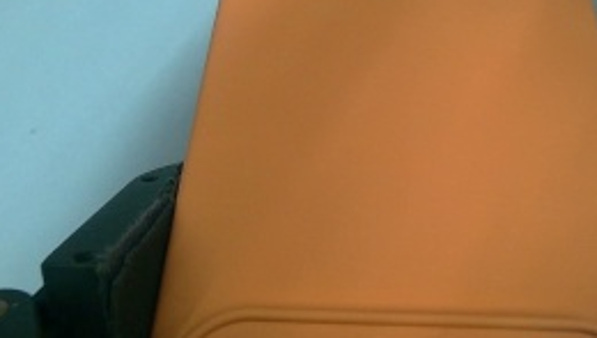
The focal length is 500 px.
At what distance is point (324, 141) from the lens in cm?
7.7

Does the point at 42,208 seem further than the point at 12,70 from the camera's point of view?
No

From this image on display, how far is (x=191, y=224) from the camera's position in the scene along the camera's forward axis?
0.075m

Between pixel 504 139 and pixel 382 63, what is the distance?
0.077 feet

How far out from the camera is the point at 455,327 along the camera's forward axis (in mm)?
64

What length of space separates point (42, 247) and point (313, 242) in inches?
4.77

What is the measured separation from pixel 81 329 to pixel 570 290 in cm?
6.3

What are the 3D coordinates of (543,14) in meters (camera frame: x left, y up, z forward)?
(-0.043, 0.027, 0.083)

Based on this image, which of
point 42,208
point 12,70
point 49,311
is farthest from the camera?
point 12,70

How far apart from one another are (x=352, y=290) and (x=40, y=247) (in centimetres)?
12.7

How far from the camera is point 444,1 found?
0.086 metres

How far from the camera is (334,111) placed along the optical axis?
79 mm

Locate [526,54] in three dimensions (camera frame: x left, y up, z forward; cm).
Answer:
(-3.8, 1.9, 8.0)

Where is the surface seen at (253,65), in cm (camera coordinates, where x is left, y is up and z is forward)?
(0.7, 1.8, 8.6)

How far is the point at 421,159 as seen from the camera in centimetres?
7.4

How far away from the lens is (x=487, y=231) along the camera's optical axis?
0.068 m

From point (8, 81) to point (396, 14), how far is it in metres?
0.154

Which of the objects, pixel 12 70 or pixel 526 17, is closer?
pixel 526 17

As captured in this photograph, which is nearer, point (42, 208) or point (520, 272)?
point (520, 272)

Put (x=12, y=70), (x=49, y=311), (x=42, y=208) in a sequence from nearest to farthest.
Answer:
(x=49, y=311)
(x=42, y=208)
(x=12, y=70)

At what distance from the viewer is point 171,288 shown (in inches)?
2.79

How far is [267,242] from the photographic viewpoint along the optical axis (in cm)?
7.2
